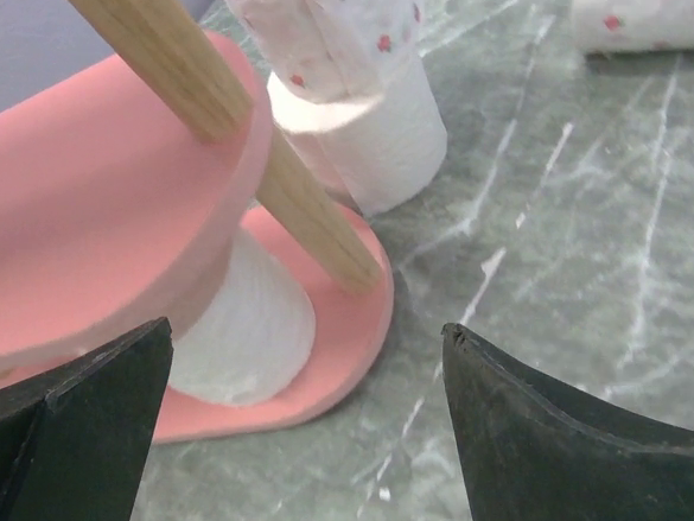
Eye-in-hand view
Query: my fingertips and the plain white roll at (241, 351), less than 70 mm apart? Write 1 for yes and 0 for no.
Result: 0
